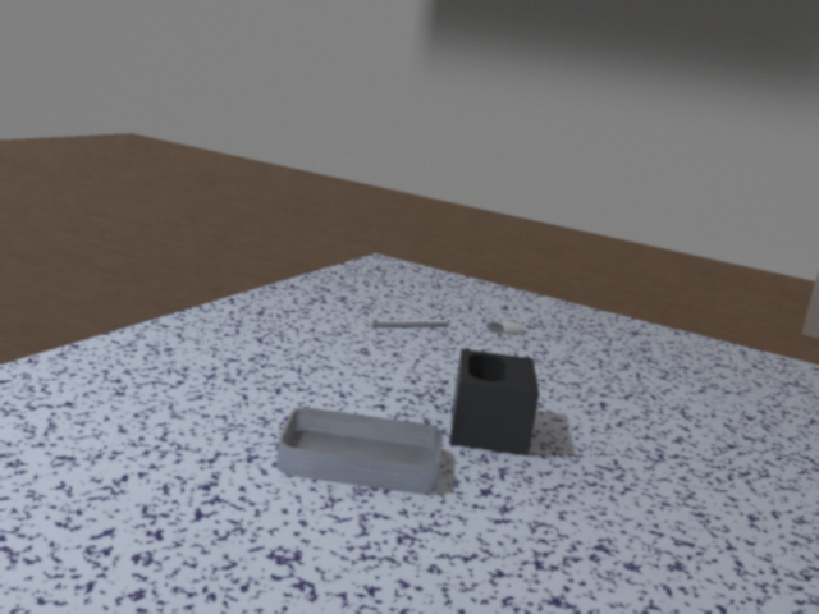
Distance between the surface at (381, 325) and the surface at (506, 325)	0.11 m
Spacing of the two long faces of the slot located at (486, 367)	0.02 m
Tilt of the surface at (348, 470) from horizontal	90 deg
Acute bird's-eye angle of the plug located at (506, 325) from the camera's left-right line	14 deg
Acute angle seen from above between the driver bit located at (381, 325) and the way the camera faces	66 deg
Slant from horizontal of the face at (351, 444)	0 deg
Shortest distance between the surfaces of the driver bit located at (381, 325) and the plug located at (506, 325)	0.03 m
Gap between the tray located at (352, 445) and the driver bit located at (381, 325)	0.21 m
